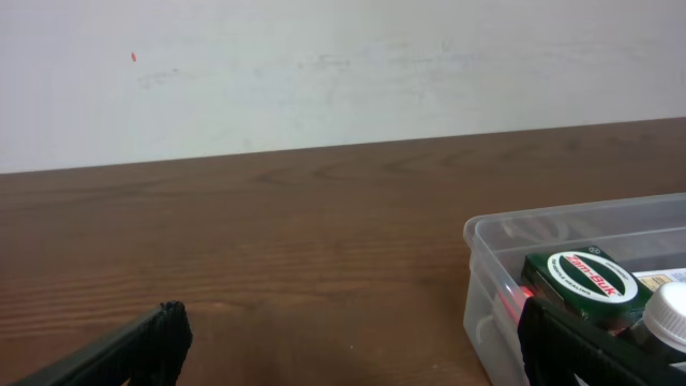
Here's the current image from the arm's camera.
> Project the fingertip-to-white cap vector onto the approach axis: how long is it, in m? Leave out the unit.
0.052
> Exercise: find the lateral displacement from the fingertips to the white cap. Measure in m.
right by 0.151
